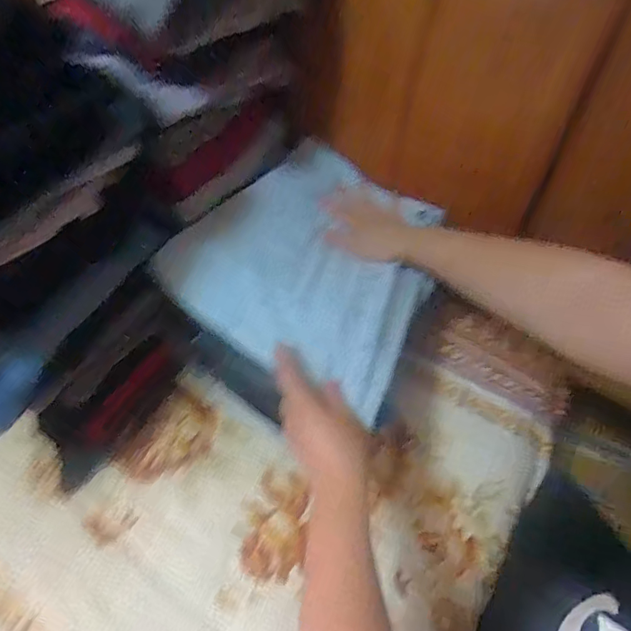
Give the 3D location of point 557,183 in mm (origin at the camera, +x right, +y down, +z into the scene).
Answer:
(311, -170, 569)

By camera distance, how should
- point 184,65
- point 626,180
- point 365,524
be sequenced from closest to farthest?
point 365,524
point 184,65
point 626,180

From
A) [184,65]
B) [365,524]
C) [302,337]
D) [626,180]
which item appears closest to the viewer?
[365,524]

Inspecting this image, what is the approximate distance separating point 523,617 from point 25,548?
545 millimetres

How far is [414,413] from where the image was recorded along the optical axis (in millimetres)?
564

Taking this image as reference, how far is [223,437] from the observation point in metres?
0.56

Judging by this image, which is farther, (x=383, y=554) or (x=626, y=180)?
(x=626, y=180)

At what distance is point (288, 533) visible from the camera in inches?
19.54

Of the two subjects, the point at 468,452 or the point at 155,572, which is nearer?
the point at 155,572

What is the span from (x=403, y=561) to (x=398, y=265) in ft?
1.08

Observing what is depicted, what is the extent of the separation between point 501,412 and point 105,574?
1.637 feet

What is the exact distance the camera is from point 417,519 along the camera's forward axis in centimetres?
50.3

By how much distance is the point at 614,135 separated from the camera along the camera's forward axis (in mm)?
471

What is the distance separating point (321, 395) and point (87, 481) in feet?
1.09

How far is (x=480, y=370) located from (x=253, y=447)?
0.32 m

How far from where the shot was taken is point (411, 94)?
526 millimetres

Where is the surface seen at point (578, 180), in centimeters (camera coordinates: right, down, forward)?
(32.9, -16.9, 55.3)

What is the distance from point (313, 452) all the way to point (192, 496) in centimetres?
24.4

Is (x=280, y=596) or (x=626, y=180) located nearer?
(x=280, y=596)

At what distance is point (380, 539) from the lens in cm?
49.3

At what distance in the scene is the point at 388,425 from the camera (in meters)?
0.56

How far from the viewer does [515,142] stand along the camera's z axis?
0.50 m

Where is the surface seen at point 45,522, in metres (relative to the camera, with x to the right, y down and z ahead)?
(-0.310, 0.237, 0.508)
